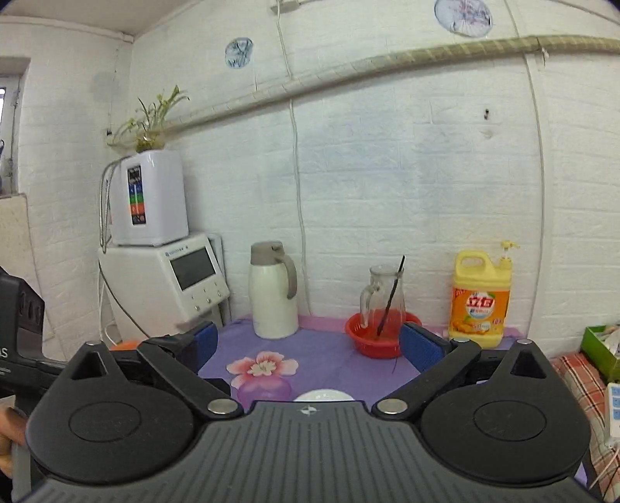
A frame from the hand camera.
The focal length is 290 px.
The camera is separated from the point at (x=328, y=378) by five hundred seventy-seven millimetres.
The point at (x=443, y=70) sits five hundred seventy-two millimetres from the camera.
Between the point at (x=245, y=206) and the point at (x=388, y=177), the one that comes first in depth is the point at (x=388, y=177).
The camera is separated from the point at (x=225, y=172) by eight hundred sixty-eight millimetres.
